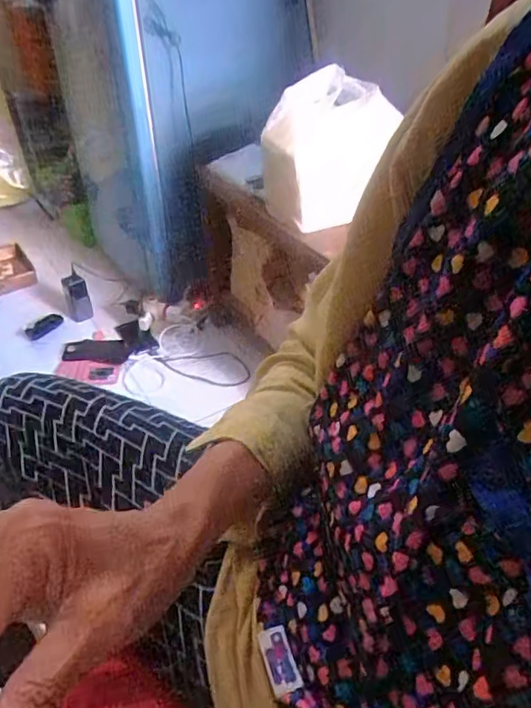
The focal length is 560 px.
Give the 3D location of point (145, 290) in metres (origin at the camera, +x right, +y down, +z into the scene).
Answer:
(-0.399, -0.211, 1.867)

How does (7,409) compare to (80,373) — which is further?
(80,373)

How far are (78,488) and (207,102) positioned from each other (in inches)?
47.11

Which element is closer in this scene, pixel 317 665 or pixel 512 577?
pixel 512 577

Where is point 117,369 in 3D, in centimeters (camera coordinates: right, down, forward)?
(-38.6, 4.2, 146.8)

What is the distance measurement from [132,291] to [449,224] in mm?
1679

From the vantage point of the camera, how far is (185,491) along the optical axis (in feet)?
0.88

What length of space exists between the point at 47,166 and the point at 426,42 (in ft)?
4.78

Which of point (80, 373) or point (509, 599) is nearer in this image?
point (509, 599)

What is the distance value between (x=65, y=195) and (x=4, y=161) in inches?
9.26

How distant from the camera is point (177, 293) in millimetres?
1907

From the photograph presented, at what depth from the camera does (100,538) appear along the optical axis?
202mm

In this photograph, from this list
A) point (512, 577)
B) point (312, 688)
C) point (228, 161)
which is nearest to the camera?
point (512, 577)

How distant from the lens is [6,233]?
2145mm

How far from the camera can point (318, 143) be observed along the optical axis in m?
1.01

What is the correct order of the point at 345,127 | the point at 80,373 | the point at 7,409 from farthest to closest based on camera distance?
the point at 80,373, the point at 345,127, the point at 7,409

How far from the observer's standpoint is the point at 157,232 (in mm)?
1761

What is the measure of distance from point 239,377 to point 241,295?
221 millimetres

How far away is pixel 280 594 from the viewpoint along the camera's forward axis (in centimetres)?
31.4

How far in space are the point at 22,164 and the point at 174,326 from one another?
995mm

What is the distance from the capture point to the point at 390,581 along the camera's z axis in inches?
8.26

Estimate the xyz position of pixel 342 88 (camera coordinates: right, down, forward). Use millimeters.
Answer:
(141, -486, 1025)

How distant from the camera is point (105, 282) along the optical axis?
1730 mm
